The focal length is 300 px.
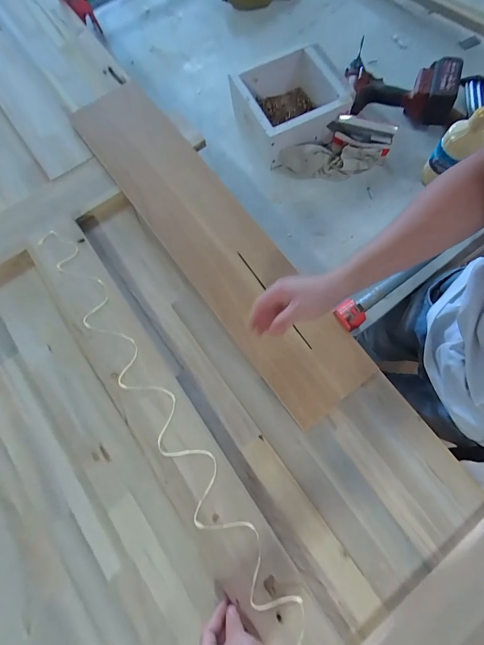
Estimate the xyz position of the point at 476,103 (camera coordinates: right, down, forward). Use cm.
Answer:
(54.5, -51.0, 62.4)

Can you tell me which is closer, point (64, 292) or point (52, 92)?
point (64, 292)

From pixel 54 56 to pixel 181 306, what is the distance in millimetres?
649

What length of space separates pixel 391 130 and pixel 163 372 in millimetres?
651

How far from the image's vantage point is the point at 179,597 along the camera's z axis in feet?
1.47

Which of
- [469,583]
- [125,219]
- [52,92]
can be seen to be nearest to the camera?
[469,583]

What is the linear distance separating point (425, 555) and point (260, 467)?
258mm

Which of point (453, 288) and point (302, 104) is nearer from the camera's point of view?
point (453, 288)

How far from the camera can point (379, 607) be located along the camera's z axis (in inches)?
16.47

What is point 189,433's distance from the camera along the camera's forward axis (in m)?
0.47

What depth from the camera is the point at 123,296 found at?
537mm

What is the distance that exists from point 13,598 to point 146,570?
0.576 ft

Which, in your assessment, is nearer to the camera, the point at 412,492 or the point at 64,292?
the point at 412,492

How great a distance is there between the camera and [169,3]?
0.79 meters

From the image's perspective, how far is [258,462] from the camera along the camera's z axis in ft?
1.55

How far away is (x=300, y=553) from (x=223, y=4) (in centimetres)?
118.5

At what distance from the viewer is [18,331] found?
1.803ft

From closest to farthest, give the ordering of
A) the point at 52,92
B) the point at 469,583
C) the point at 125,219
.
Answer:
the point at 469,583 → the point at 125,219 → the point at 52,92

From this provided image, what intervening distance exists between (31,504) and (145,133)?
64.0 centimetres

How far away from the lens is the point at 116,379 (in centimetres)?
49.3

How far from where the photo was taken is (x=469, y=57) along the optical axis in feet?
2.17

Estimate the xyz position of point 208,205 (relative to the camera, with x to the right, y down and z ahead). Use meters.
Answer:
(-0.058, -0.215, 0.546)

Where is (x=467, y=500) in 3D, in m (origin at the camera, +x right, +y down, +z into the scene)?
(0.335, 0.261, 0.436)
